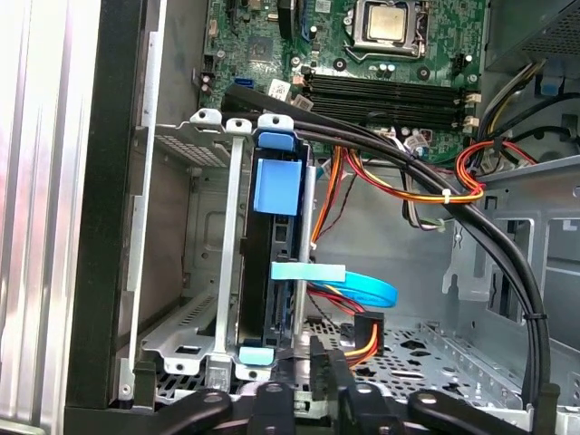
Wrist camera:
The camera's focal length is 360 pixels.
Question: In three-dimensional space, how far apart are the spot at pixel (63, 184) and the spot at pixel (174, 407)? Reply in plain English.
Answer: Straight-line distance, the spot at pixel (63, 184) to the spot at pixel (174, 407): 30.3 centimeters.

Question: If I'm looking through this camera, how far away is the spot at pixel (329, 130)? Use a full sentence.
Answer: The spot at pixel (329, 130) is at a depth of 24.5 centimeters.

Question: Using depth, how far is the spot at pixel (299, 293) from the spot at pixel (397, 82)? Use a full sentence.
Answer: The distance separating the spot at pixel (299, 293) and the spot at pixel (397, 82) is roughly 22.5 centimeters.

